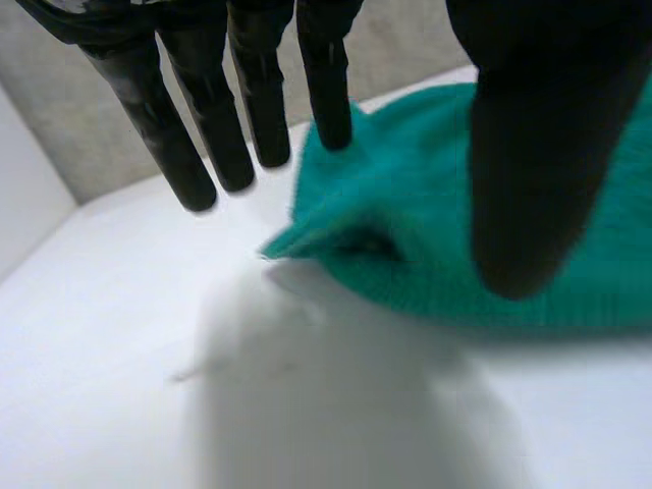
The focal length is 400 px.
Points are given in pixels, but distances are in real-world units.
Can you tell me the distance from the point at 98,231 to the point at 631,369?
20.95 inches

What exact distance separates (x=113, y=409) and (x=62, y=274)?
0.853ft

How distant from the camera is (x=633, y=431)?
0.128 metres

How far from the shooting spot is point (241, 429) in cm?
16.6

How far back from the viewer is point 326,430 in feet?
0.514

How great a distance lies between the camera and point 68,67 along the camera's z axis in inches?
24.08

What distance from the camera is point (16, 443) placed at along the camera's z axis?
202 mm

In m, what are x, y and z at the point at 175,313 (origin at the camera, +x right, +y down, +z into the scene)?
(-0.099, 0.043, 0.261)

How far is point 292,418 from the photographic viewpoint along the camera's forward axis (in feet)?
0.539

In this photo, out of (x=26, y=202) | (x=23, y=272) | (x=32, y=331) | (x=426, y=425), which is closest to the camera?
(x=426, y=425)

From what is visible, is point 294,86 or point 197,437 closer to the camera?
point 197,437

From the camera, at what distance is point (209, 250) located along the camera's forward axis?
1.090 feet

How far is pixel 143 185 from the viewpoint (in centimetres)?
65.4

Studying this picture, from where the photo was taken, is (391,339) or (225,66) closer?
(391,339)

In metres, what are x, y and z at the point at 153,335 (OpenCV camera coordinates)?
(-0.107, 0.054, 0.246)

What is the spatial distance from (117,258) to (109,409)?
0.723 feet

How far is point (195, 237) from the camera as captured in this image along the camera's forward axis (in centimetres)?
36.7

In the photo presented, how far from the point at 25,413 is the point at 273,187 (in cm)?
28.3

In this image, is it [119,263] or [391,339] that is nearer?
[391,339]

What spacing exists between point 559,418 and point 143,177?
2.348 ft

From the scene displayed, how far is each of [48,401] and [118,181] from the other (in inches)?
21.85

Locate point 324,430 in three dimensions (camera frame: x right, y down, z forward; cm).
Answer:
(-0.1, 7.2, 15.7)

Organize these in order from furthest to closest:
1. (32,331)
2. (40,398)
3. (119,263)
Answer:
1. (119,263)
2. (32,331)
3. (40,398)
